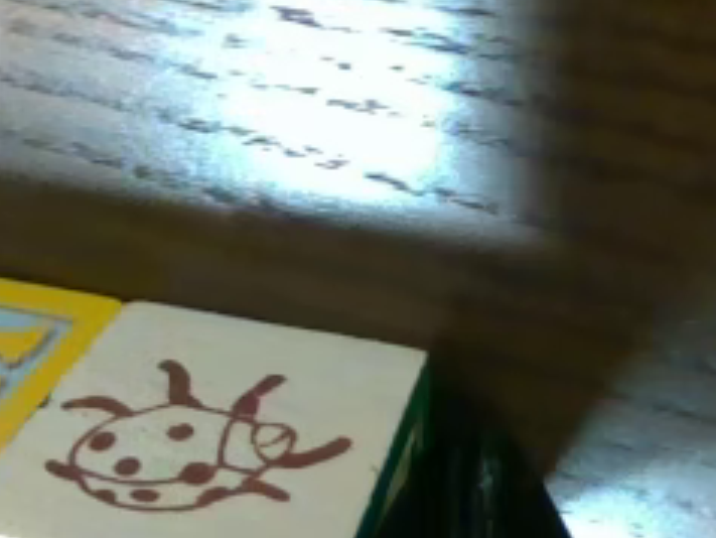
Operator: Depth order question: does point x=176, y=330 come after point x=354, y=22 going away from the camera?
Robot: Yes.
Operator: is the camera less than 4.4 cm away from point x=22, y=327
Robot: No.
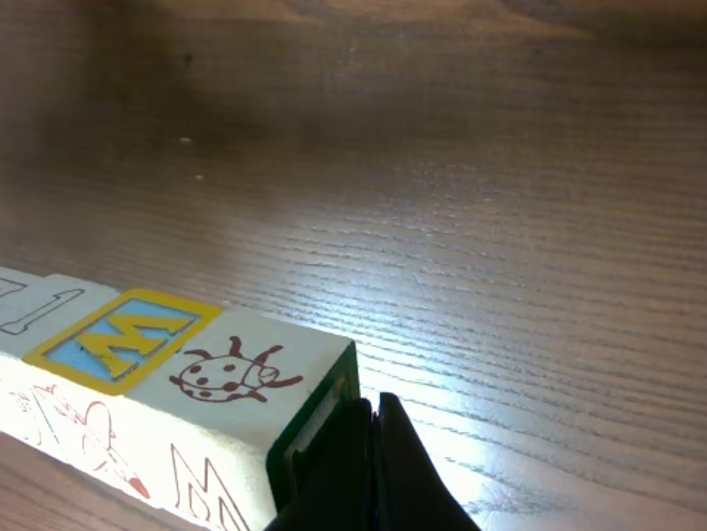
Operator: is the camera less than 9 cm away from point x=457, y=251
Robot: No.
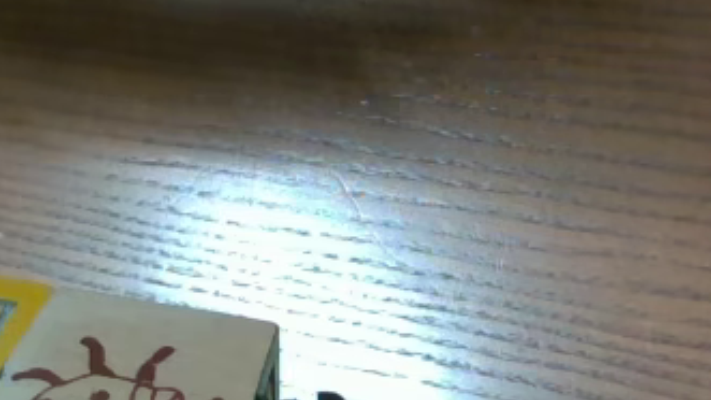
Operator: is the camera less than 26 cm away from point x=28, y=11
Robot: Yes.
